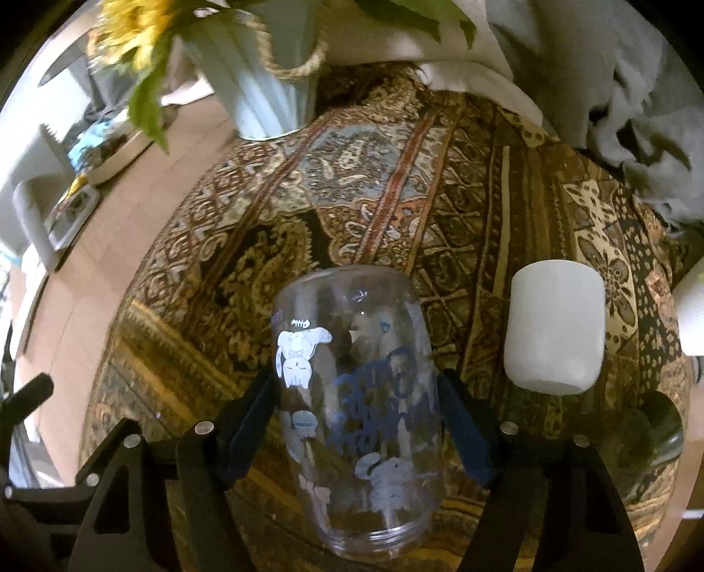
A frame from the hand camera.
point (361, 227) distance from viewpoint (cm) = 19.8
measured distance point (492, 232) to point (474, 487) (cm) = 18.8
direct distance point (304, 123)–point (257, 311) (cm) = 21.8
